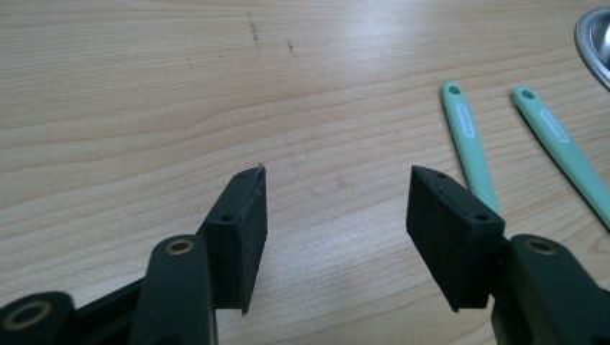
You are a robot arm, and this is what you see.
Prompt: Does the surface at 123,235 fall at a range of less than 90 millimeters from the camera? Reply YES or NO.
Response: NO

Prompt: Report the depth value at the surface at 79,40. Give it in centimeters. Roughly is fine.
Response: 18 centimeters

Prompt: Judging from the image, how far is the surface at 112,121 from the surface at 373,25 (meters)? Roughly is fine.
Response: 0.18 meters

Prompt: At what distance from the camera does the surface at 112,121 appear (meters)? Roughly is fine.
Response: 0.16 meters

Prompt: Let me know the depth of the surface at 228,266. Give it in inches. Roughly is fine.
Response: 3 inches

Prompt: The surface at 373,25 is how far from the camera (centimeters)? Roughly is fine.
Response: 22 centimeters

